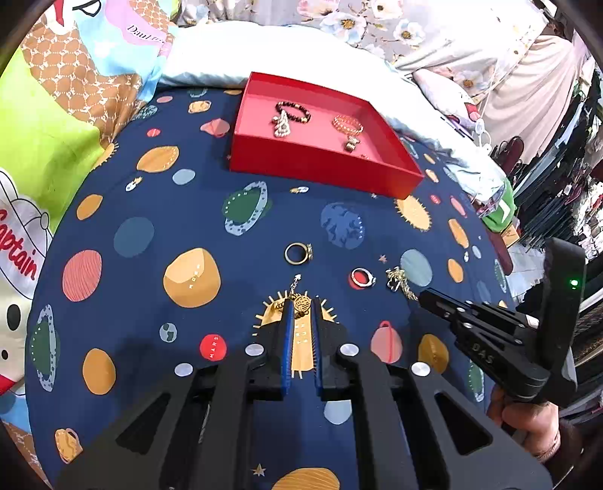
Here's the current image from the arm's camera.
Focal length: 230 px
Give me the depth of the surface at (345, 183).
Roughly 10.6 in from the viewpoint.
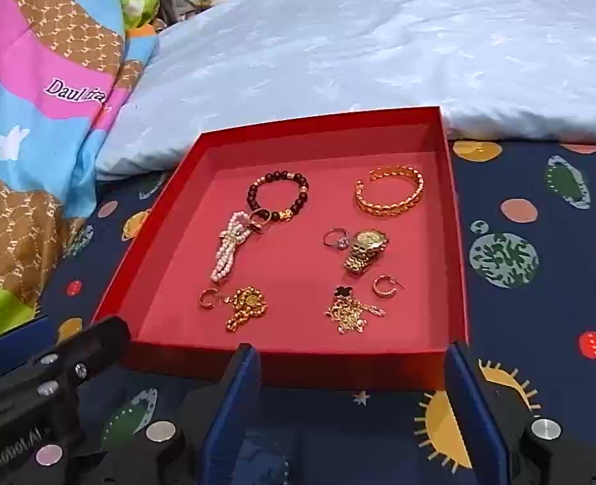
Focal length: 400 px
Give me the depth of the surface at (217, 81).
Roughly 20.5 in from the viewpoint.
